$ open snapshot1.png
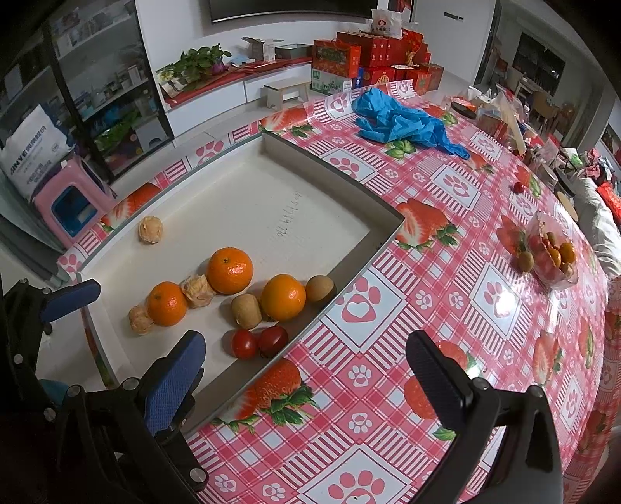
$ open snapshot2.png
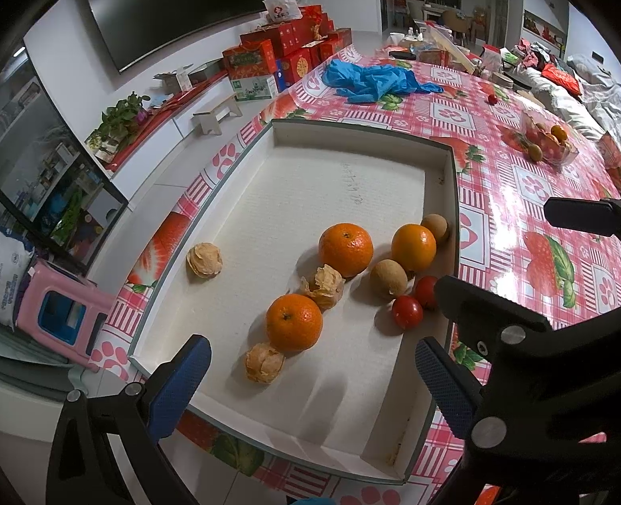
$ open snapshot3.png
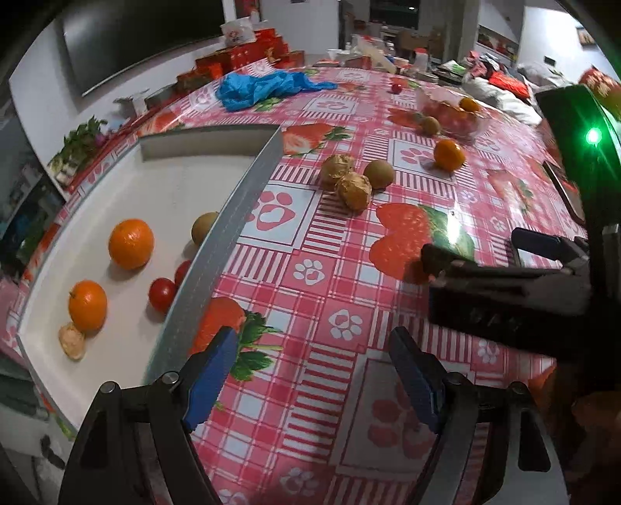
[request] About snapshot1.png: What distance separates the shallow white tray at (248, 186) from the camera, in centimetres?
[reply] ~26.2 centimetres.
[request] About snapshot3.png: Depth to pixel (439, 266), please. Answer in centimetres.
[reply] ~12.9 centimetres.
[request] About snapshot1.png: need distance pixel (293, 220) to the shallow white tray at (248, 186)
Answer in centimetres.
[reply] ~7.4 centimetres.
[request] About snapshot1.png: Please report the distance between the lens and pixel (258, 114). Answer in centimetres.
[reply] ~134.7 centimetres.
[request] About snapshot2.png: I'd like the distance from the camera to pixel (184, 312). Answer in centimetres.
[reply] ~18.7 centimetres.
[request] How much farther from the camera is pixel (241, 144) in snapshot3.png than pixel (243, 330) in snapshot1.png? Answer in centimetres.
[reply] 4.3 centimetres.
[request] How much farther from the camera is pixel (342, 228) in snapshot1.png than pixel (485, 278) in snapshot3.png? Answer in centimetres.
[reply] 14.1 centimetres.
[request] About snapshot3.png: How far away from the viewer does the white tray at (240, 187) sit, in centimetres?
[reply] ~15.0 centimetres.
